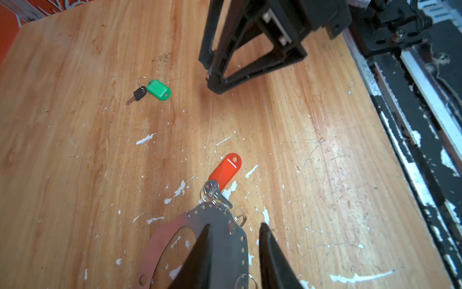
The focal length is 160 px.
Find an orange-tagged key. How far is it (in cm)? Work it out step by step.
Location: (226, 170)
Opposite edges: (219, 164), (234, 176)
Size in the image = sqrt((234 - 219)^2 + (176 - 164)^2) = 19 px
Physical size ≈ 2.2 cm
Distance = focal length * physical size / size in the image = 160 * 2.2 / 19 = 18.5 cm
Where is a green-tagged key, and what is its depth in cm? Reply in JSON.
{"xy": [158, 89], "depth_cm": 25.4}
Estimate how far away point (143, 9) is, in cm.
34.3
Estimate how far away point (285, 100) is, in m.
0.21
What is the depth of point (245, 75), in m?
0.14
